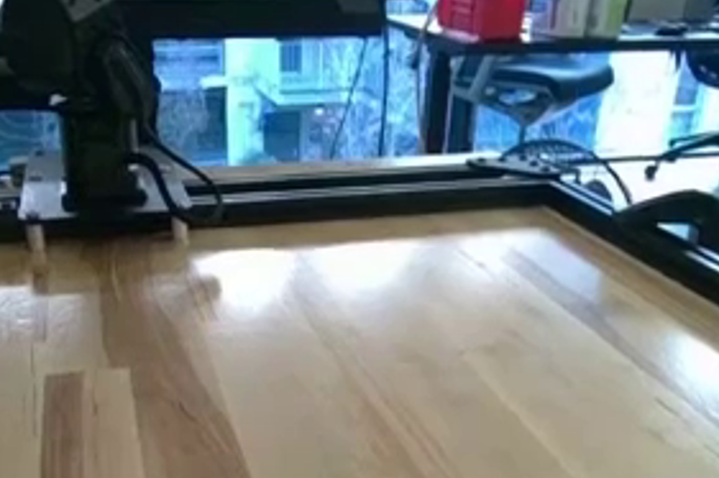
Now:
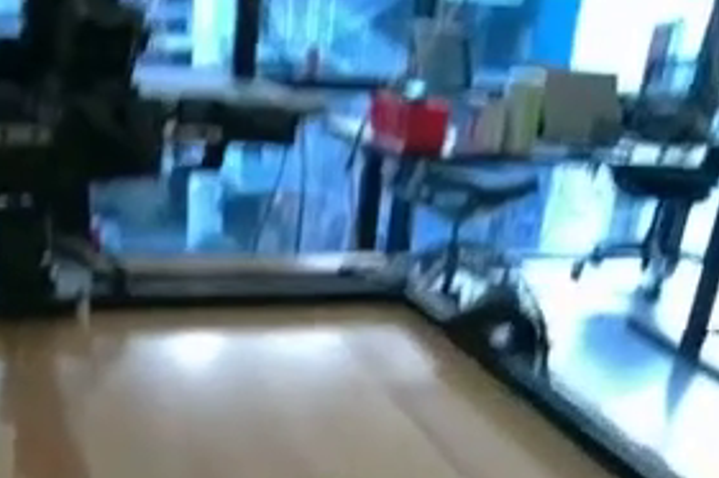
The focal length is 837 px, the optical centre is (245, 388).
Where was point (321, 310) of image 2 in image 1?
[444, 216]
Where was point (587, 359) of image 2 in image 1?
hidden
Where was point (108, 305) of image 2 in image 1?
[203, 221]
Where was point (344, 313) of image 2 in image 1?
[472, 218]
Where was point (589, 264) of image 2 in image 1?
[664, 162]
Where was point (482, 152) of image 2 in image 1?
[564, 37]
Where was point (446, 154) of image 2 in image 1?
[525, 42]
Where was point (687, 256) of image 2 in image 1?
out of view
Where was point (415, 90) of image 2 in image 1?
out of view
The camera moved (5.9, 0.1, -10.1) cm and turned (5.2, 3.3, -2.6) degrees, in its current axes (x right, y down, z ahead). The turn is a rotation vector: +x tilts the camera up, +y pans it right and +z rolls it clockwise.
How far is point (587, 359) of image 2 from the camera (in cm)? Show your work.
Same point in image 1: hidden, so can't triangulate
Depth ≈ 317.5 cm
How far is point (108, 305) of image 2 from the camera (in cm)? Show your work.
Same point in image 1: (203, 221)
Lens distortion: small
Corrected for the turn = (203, 221) rotated by (-5.2, -3.3, 2.6) degrees = (161, 295)
Disparity in x = 161 - 108 = 53 px
Pixels from centre = 161 - 245 = -84 px
Depth = (focal length · move right - pixels from centre · move ahead) / disparity = (837 · 5.9 - (-84) · (-10.1)) / 53 = (4938.3 - 848.4) / 53 = 4089.9 / 53 = 77.2 cm
